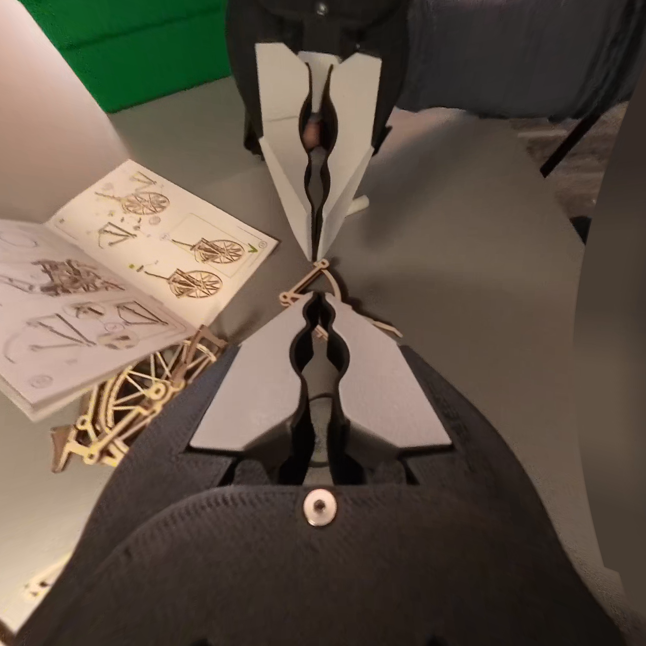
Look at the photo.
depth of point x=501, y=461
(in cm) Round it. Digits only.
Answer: 6
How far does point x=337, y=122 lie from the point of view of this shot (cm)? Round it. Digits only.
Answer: 14
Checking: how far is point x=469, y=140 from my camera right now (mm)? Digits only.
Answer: 261
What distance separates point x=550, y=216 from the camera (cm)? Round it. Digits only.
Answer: 23
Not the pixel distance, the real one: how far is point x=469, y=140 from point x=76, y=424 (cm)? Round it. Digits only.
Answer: 38
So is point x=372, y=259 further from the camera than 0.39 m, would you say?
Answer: no
